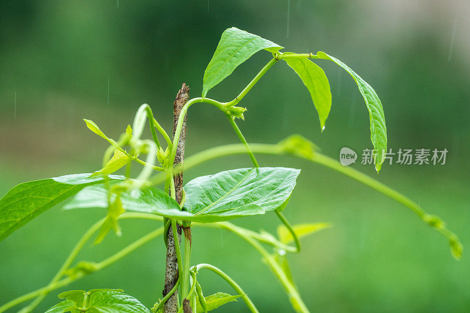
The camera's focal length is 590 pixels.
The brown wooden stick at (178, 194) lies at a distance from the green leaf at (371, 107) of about 14.4 cm.
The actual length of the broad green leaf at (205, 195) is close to 15.9 cm.
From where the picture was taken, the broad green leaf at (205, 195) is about 42.3 cm away.
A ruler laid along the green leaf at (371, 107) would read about 8.2 cm.
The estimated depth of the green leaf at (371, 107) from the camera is 39.7 cm.
